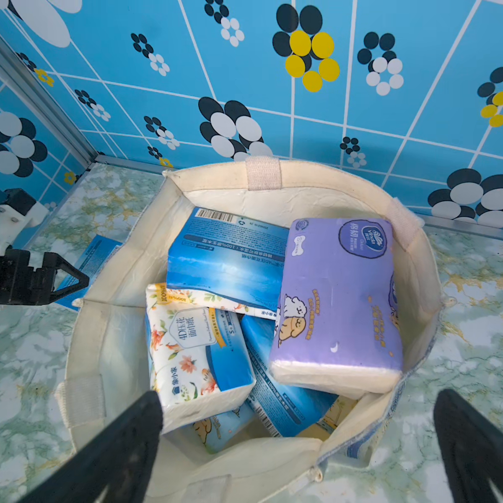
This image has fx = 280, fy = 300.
Which direction, left or right, aligns the end effector with the canvas bag at (273, 191)?
left
quick check: the lilac pack at (335, 351) left or right of the tool tip
right
Checking: how far is the canvas bag at (273, 191) from my camera right now?
31.6 cm
